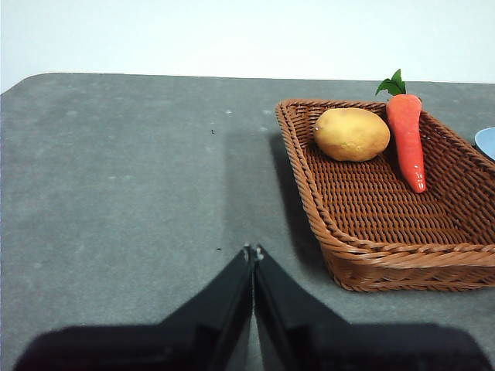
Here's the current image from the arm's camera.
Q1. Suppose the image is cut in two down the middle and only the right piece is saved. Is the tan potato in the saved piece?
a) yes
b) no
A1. a

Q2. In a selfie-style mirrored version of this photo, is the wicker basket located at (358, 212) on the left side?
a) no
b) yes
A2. b

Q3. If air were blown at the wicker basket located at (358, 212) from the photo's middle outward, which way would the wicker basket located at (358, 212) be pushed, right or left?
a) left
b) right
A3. b

